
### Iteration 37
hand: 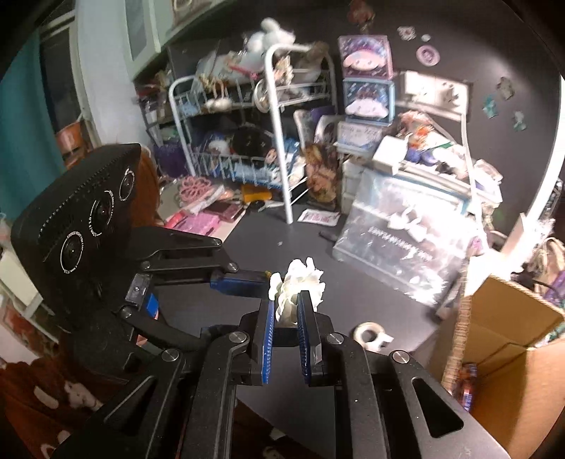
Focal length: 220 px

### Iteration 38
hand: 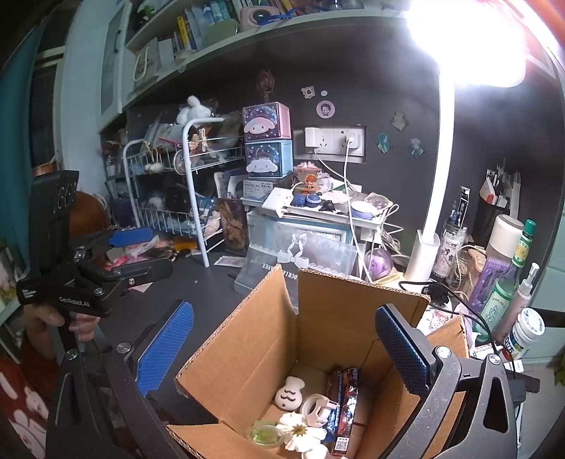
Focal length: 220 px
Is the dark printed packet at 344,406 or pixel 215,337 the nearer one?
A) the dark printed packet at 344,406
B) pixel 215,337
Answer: B) pixel 215,337
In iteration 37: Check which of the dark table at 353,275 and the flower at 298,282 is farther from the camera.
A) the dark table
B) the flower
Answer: A) the dark table
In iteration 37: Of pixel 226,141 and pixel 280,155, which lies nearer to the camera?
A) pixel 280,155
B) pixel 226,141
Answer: A) pixel 280,155
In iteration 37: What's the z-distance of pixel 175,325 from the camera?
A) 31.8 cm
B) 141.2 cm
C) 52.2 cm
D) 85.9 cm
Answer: A) 31.8 cm
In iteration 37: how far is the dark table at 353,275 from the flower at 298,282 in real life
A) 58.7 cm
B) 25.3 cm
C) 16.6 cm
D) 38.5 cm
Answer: B) 25.3 cm
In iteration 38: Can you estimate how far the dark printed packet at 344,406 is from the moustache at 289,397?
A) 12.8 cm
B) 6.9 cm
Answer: B) 6.9 cm
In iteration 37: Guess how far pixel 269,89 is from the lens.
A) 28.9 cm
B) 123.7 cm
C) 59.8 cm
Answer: A) 28.9 cm
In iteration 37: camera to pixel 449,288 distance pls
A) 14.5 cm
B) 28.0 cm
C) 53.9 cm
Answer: B) 28.0 cm
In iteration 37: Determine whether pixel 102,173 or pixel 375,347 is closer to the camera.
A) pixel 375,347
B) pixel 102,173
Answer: B) pixel 102,173
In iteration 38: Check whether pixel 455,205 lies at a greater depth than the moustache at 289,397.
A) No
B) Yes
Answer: B) Yes
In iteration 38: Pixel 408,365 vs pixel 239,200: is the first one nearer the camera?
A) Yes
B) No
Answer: A) Yes
